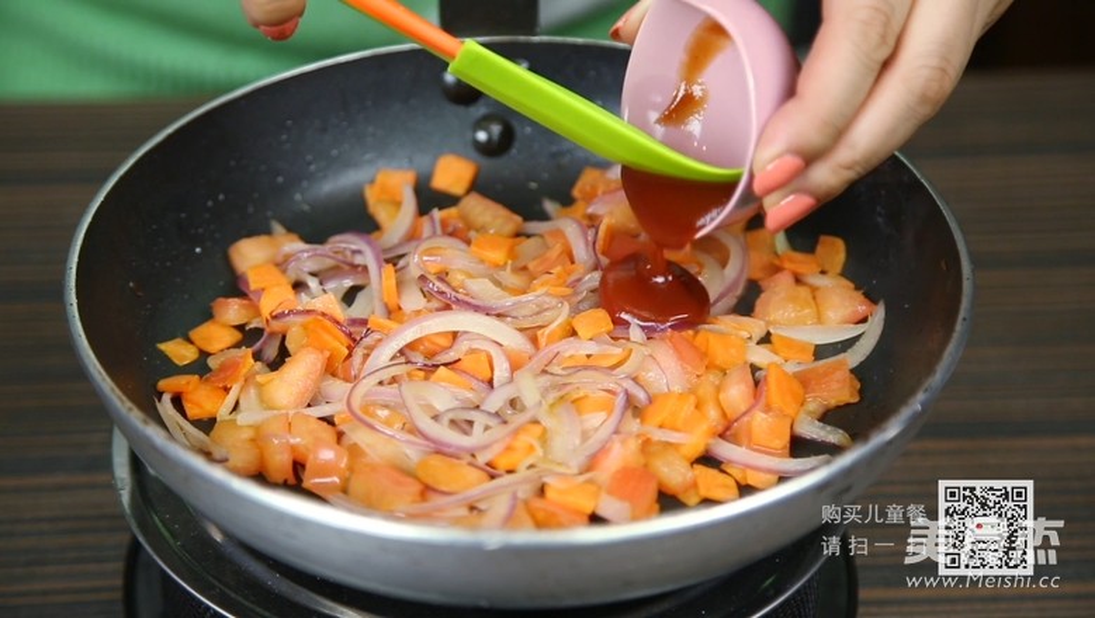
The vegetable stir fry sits 503 mm from the camera.
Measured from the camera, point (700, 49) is 492 mm away.
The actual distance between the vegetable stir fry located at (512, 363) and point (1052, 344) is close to 192 mm.
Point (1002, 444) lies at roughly 528 mm from the camera.
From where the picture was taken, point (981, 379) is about 553 mm away.
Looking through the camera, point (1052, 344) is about 565 mm away.
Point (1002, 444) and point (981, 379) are 32 mm apart.
